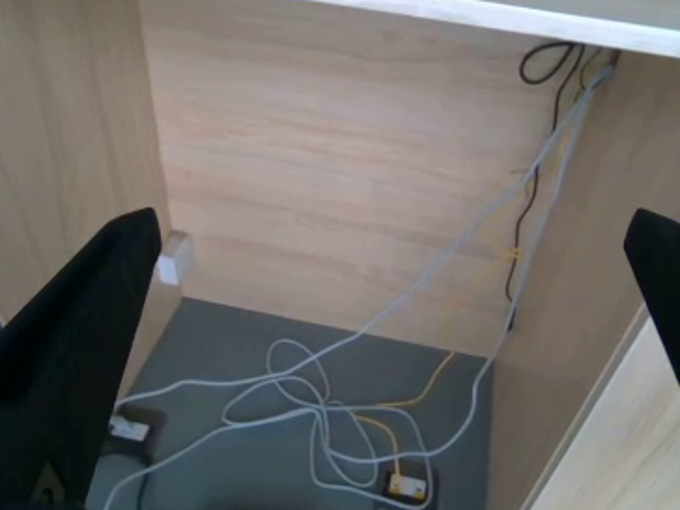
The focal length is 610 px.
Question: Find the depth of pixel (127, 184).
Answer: 111.8 centimeters

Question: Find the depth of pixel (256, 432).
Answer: 128.6 centimeters

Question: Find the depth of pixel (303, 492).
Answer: 121.0 centimeters

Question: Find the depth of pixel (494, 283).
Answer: 126.2 centimeters

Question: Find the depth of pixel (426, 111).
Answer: 104.4 centimeters

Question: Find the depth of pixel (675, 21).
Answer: 43.4 centimeters

